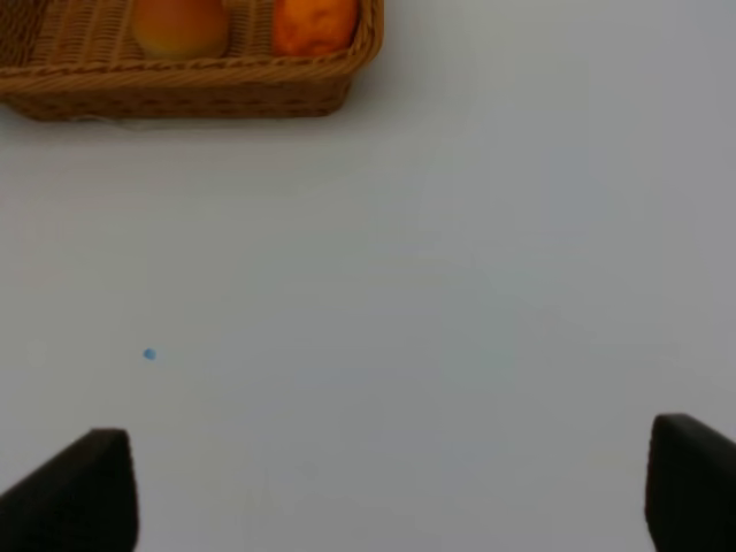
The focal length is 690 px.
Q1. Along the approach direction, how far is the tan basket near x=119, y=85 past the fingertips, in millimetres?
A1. 343 millimeters

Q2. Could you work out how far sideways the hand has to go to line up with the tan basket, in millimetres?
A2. left 155 millimeters

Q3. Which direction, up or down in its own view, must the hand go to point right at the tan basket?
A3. up

